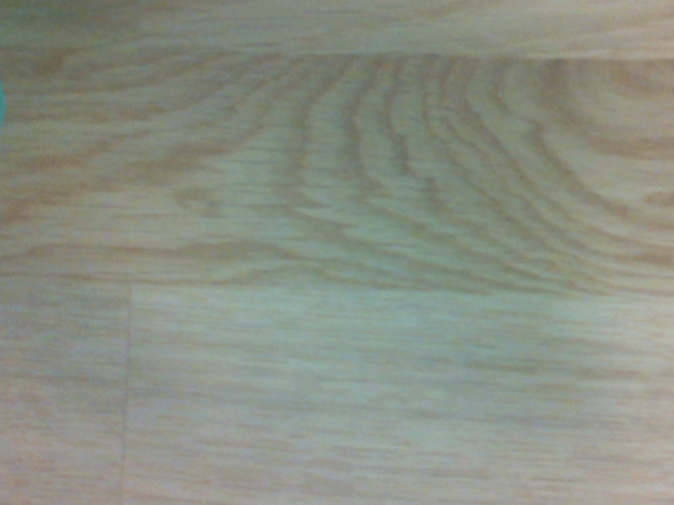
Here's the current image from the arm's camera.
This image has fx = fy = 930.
how far apart the spot at (413, 63) and the spot at (536, 216)
A) 24 mm
B) 40 mm
B) 40 mm
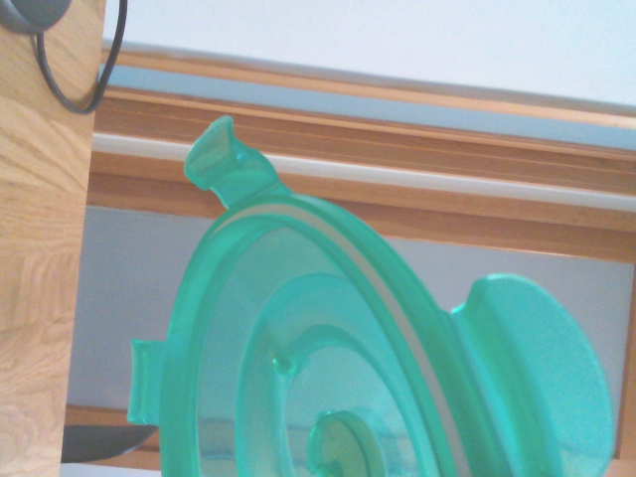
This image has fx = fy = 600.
how far apart the spot at (533, 157) and the spot at (561, 232)
A) 122 mm
B) 28 mm
C) 58 mm
D) 256 mm
D) 256 mm
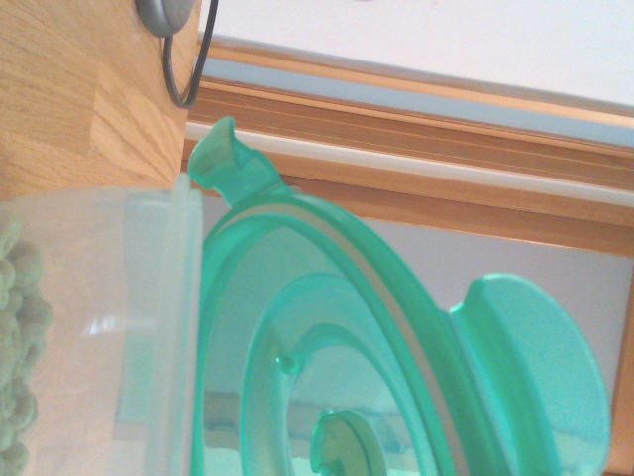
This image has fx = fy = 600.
how far apart the spot at (45, 68) and the spot at (562, 277)
A) 2726 mm
B) 1008 mm
C) 1658 mm
D) 613 mm
C) 1658 mm
